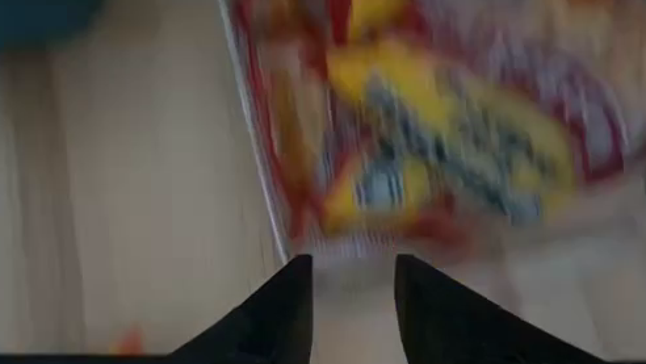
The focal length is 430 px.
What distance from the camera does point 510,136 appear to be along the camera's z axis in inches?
6.37

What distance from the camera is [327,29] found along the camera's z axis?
0.189 metres

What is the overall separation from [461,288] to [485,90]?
0.096 metres

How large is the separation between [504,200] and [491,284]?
10.8 cm

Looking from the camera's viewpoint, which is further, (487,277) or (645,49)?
(487,277)

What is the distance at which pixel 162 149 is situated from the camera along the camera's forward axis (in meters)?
0.258

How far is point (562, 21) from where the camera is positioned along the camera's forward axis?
13.9 centimetres

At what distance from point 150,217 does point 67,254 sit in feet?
0.161

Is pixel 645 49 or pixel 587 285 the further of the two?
pixel 587 285

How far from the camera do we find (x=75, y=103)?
0.848ft

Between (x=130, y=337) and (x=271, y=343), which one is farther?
(x=130, y=337)

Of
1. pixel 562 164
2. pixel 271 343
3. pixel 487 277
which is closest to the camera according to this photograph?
pixel 271 343

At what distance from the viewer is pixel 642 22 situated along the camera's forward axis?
0.138m

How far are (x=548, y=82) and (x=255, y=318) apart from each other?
13.2 cm

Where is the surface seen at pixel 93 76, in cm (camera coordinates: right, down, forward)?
(-14.1, -6.5, 26.4)

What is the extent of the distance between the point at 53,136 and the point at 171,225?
3.49 inches

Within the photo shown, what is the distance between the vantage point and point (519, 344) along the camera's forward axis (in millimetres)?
61

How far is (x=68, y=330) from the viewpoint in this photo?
227 millimetres

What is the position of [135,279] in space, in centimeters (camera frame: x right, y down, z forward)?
(-10.7, 5.5, 23.8)

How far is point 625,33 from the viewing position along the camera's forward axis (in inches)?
5.47

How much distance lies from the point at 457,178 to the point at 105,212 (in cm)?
19.6

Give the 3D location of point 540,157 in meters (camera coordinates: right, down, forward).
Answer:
(0.084, -0.010, 0.164)

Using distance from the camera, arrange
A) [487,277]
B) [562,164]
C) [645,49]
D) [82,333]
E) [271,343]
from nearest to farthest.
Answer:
[271,343]
[645,49]
[562,164]
[82,333]
[487,277]
